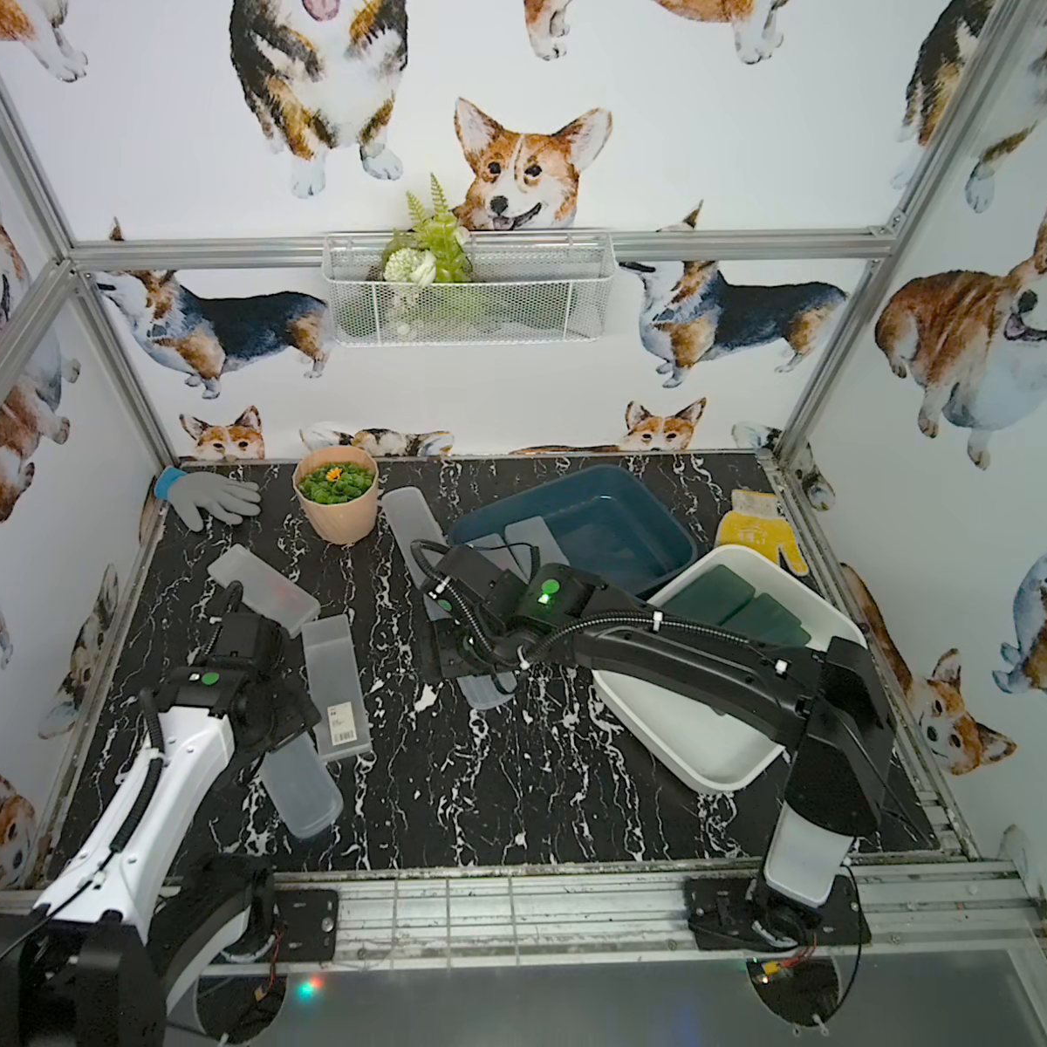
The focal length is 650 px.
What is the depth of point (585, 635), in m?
0.536
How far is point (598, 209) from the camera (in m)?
0.940
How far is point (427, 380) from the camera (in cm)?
116.3
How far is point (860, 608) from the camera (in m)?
1.082
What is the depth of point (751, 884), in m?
0.771
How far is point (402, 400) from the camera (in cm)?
119.6
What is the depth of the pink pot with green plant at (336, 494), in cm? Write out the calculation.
Edge pixels: (336, 446), (336, 543)
Physical size ≈ 16.3 cm
Size in pixels = 543 − 446 = 97 px
Depth = focal length × physical size / size in pixels = 650 × 16.3 / 97 = 109.2 cm
